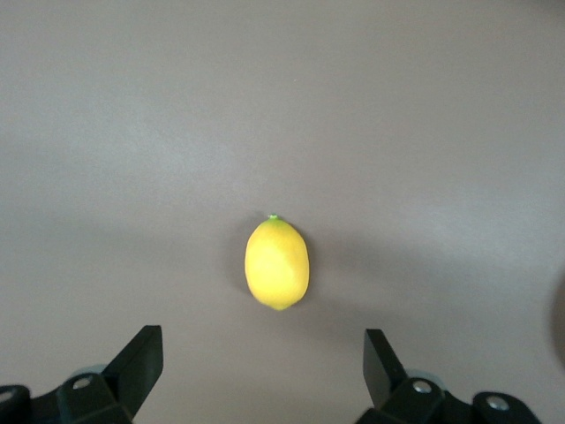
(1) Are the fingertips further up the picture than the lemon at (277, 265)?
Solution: No.
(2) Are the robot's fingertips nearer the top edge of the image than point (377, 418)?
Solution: Yes.
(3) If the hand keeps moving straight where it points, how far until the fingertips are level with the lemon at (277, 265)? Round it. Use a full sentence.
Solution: The gripper's remaining advance to be level with the lemon at (277, 265) is 15 centimetres.
